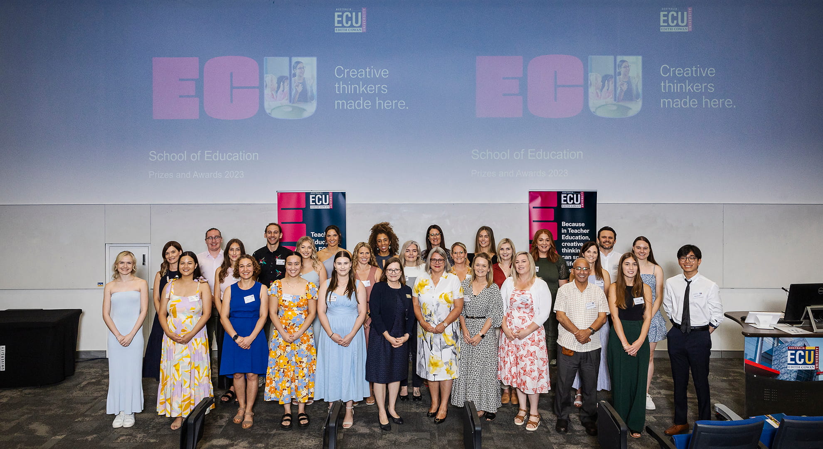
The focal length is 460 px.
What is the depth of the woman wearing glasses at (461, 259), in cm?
452.7
